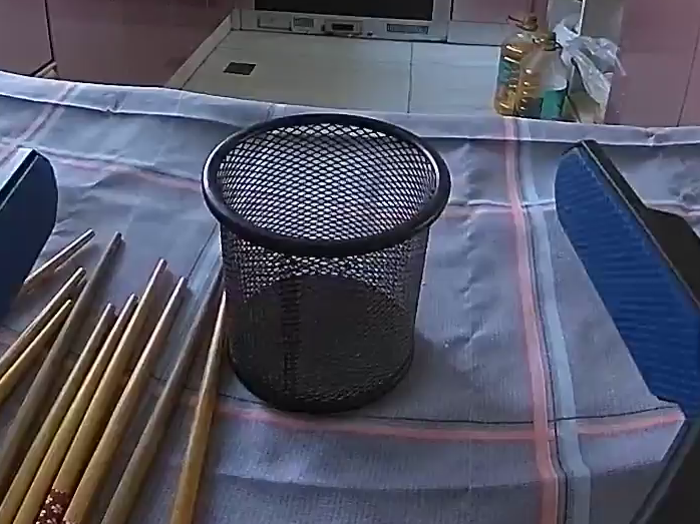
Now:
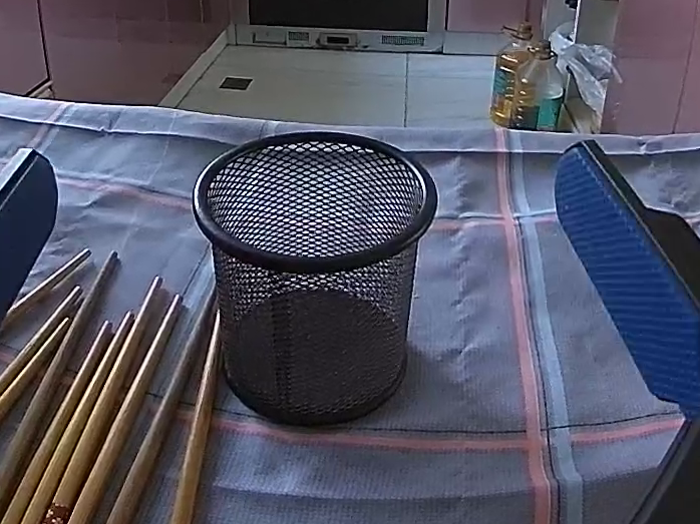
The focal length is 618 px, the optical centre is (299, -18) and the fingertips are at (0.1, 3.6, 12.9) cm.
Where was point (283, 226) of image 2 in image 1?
[292, 210]
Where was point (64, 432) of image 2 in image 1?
[65, 417]
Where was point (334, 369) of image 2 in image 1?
[341, 356]
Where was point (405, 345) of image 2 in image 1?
[413, 332]
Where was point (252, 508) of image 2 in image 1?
[255, 496]
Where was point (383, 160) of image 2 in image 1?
[394, 144]
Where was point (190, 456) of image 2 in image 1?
[193, 443]
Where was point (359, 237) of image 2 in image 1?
[368, 222]
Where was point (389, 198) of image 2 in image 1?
[400, 183]
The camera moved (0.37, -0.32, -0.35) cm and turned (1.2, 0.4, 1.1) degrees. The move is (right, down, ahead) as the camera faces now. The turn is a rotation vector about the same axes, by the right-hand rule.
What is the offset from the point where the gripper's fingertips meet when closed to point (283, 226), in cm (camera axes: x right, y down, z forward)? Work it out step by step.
Same point in image 1: (292, 210)
Lens distortion: small
Without the rotation = (292, 210) rotated by (-1.2, -0.4, -1.1) degrees = (292, 225)
Disparity in x = 292 - 283 = 9 px, too small to triangulate
Depth by eye ~ 23.4 cm
Right of the camera ~ -0.7 cm
Down from the camera ~ 9.8 cm
Offset = (right, down, depth) - fingertips = (-0.7, 9.8, 23.4) - (0.1, 3.6, 12.9) = (-0.8, 6.2, 10.5) cm
Between the fingers? no
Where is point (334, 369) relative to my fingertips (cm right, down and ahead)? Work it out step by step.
Same point in image 1: (341, 356)
Lens distortion: too large to triangulate
Depth by eye ~ 19.7 cm
Right of the camera ~ 1.3 cm
Down from the camera ~ 14.4 cm
Offset = (right, down, depth) - fingertips = (1.3, 14.4, 19.7) - (0.1, 3.6, 12.9) = (1.2, 10.8, 6.8) cm
Between the fingers? no
